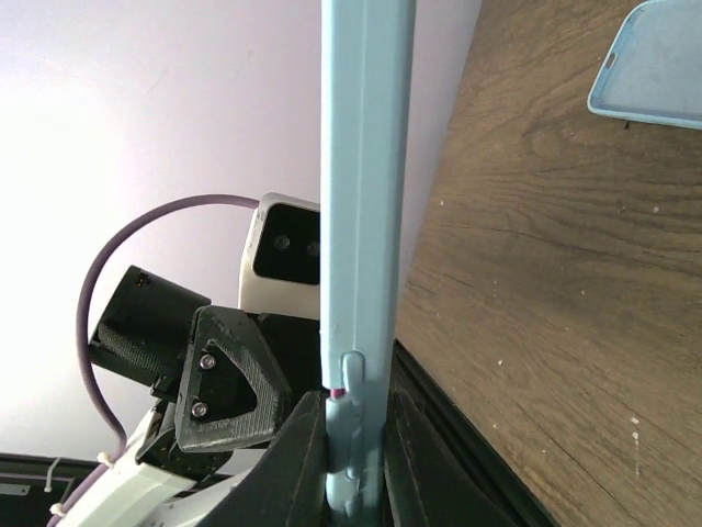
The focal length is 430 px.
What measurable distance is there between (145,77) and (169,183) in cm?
14.8

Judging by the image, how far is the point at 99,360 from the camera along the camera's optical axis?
272 mm

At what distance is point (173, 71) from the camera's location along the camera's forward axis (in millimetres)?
597

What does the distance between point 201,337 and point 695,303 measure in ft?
0.854

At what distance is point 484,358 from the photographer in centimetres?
41.2

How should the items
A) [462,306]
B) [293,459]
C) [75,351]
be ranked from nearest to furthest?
[293,459] → [462,306] → [75,351]

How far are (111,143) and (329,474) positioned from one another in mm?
654

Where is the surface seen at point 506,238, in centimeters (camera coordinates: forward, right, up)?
(41.8, 15.4, 2.4)

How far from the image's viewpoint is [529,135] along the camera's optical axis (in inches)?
16.37

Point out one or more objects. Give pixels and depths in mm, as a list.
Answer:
- case (362, 198): 61 mm

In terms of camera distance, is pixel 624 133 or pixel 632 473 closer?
pixel 632 473

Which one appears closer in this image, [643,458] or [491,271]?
[643,458]

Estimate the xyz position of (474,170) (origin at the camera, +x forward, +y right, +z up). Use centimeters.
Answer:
(51.3, 15.1, 11.1)

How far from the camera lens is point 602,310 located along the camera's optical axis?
288mm

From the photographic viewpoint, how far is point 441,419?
463 millimetres

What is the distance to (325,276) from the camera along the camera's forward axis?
66 millimetres

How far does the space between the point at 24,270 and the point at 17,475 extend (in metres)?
0.322

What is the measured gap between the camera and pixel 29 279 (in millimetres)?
617
